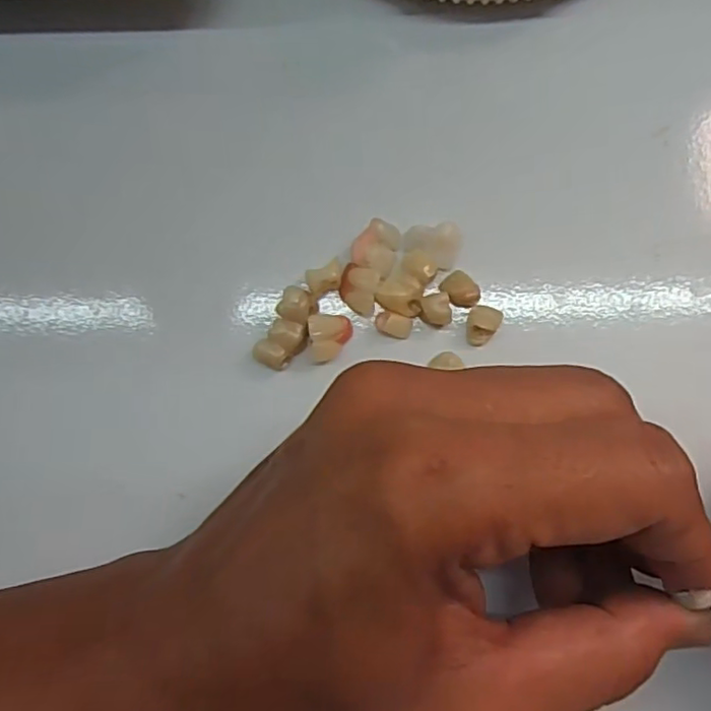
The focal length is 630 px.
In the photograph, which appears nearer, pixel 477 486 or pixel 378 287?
pixel 477 486

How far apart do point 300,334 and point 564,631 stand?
10.9 centimetres

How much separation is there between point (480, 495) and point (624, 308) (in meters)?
0.113

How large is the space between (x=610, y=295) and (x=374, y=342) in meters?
0.077

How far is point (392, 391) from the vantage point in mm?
133

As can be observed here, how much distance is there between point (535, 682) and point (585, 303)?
0.113 meters

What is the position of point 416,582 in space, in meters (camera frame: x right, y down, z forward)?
(0.012, 0.043, 0.118)

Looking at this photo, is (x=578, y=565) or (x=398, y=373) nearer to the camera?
(x=398, y=373)

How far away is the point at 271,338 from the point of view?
0.643 feet

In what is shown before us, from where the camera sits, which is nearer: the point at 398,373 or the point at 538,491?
the point at 538,491

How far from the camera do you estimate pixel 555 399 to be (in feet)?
0.469

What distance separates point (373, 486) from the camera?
0.385 ft

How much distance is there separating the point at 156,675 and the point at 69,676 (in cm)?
2.1

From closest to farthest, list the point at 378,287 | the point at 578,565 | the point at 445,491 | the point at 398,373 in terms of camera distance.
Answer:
the point at 445,491
the point at 398,373
the point at 578,565
the point at 378,287

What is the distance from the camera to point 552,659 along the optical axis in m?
0.139

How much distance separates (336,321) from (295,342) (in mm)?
15

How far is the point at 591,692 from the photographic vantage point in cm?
14.0

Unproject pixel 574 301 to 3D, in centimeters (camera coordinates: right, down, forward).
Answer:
(7.0, -1.7, 20.0)

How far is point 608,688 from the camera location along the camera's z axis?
0.141m

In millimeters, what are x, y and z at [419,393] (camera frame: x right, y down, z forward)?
(14, 8, 135)

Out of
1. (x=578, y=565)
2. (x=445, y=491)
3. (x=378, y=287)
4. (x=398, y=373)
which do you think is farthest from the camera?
(x=378, y=287)

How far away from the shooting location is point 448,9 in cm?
20.5

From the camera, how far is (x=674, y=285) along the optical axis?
0.198 meters
